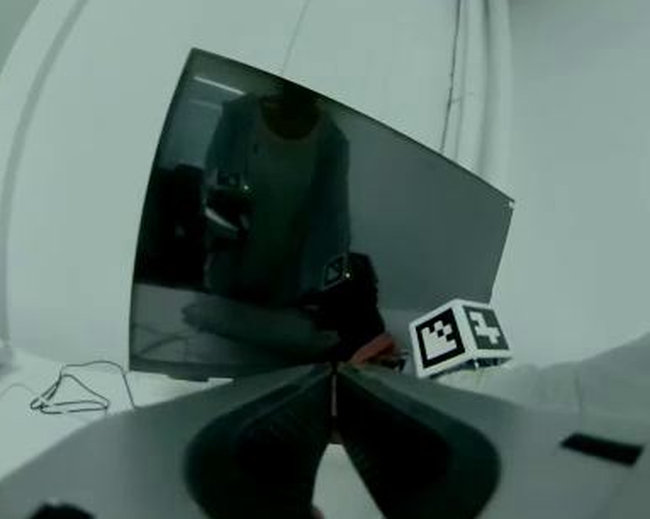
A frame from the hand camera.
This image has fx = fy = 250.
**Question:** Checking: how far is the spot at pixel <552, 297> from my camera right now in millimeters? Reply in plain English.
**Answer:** Depth: 641 millimetres.

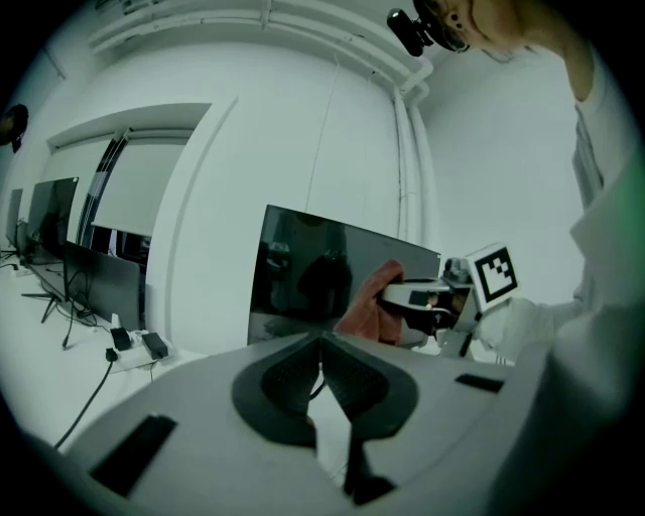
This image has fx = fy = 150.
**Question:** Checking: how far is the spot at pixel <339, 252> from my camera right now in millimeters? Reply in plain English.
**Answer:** Depth: 367 millimetres.

